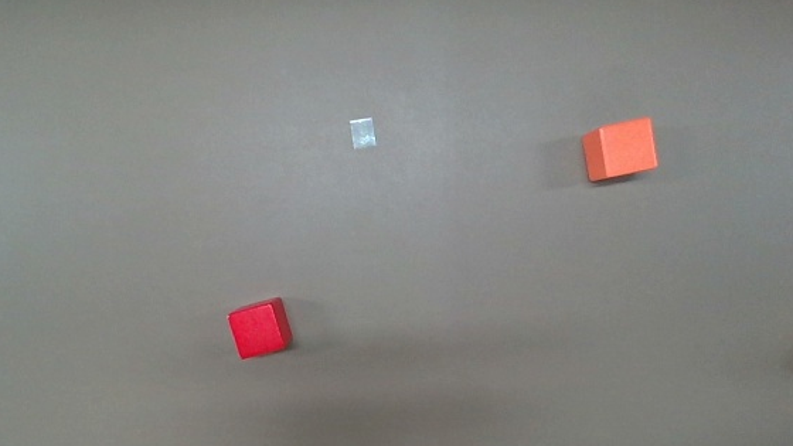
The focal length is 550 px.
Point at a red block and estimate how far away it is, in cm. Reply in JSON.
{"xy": [261, 330], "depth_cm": 56.2}
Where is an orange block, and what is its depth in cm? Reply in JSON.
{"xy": [620, 149], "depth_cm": 52.8}
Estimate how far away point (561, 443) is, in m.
0.607
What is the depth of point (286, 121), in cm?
57.9
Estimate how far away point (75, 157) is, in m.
0.595
